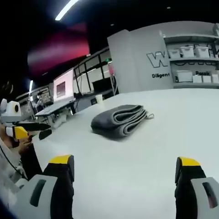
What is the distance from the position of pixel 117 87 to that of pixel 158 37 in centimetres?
208.7

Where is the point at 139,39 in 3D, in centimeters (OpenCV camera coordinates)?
(82.8, -212.5, 225.9)

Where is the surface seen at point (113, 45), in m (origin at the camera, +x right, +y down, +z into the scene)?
(0.070, -2.112, 2.652)

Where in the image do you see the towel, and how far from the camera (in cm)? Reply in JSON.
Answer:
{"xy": [119, 119], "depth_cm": 30.8}

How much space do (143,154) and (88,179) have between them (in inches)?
5.64

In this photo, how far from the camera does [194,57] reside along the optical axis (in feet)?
3.872

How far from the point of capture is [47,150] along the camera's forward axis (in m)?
0.323

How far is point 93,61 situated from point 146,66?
261.9cm

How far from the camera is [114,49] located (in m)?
2.696

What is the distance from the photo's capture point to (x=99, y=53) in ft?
12.263

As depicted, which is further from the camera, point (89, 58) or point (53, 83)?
point (89, 58)

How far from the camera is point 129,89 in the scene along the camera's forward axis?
2930 mm

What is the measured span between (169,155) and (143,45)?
3040 millimetres

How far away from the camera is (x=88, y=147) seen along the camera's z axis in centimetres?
29.6

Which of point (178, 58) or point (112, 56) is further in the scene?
point (112, 56)

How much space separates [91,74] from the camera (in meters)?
4.414

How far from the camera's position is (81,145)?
1.048 ft

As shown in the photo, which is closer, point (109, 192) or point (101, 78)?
point (109, 192)
